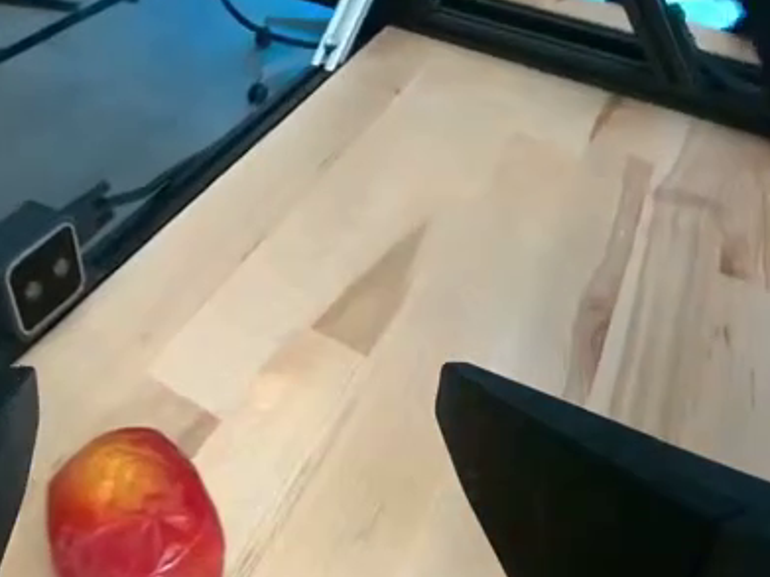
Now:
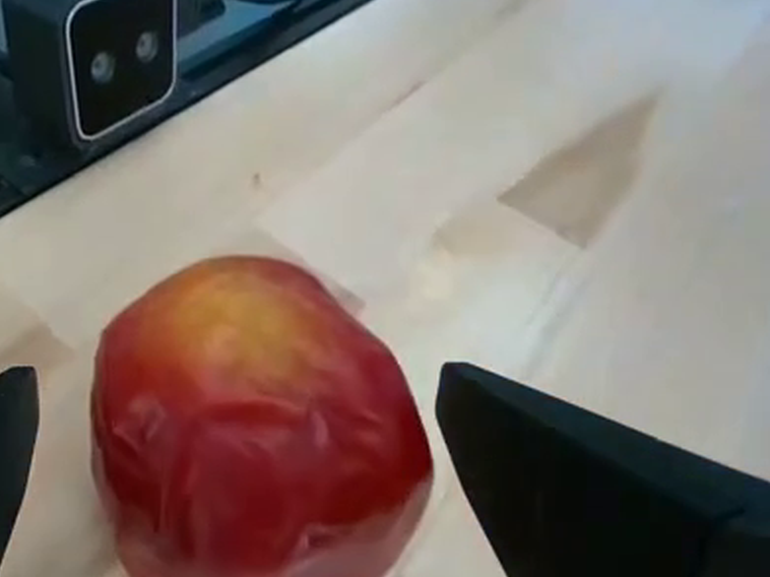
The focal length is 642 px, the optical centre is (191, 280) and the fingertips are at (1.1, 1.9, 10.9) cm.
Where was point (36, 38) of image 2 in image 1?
out of view
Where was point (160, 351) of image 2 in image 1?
[74, 497]
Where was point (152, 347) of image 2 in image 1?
[71, 495]
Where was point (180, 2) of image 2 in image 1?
[79, 234]
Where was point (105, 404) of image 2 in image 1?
[49, 528]
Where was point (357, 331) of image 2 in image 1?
[181, 470]
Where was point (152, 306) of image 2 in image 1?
[71, 469]
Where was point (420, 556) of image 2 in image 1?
out of view
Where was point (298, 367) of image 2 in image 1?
[145, 499]
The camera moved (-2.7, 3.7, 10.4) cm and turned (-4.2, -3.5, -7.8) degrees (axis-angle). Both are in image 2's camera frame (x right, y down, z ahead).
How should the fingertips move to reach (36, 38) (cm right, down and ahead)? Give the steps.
Match in image 1: out of view, so can't triangulate
Depth by eye ≈ 17.5 cm
Right of the camera = (x − centre x) × depth / focal length = (36 − 191) × 17.5 / 642 = -4.2 cm
Down from the camera = (y − centre y) × depth / focal length = (38 − 280) × 17.5 / 642 = -6.6 cm
From the fingertips = (right, down, depth) − fingertips = (-4.2, -6.6, 17.5) − (1.1, 1.9, 10.9) = (-5.3, -8.5, 6.6) cm
Between the fingers? no
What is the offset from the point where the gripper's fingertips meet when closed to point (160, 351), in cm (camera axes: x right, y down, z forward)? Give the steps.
Match in image 1: (74, 497)
Lens distortion: small
With the camera's turn undone = (74, 497) rotated by (4.2, 3.5, 7.8) degrees = (92, 429)
Shift in y = 429 − 351 = 78 px
Pixels from centre = 429 − 280 = 149 px
Depth = (focal length × move down − pixels from centre × move ahead) / shift = (642 × 3.7 − 149 × 10.4) / 78 = (2375.4 − 1549.6) / 78 = 825.8 / 78 = 10.6 cm
Right of the camera = (x − centre x) × depth / focal length = (160 − 191) × 10.6 / 642 = -0.5 cm
Down from the camera = (y − centre y) × depth / focal length = (351 − 280) × 10.6 / 642 = 1.2 cm
From the fingertips = (right, down, depth) − fingertips = (-0.5, 1.2, 10.6) − (1.1, 1.9, 10.9) = (-1.6, -0.7, -0.3) cm
Between the fingers? yes
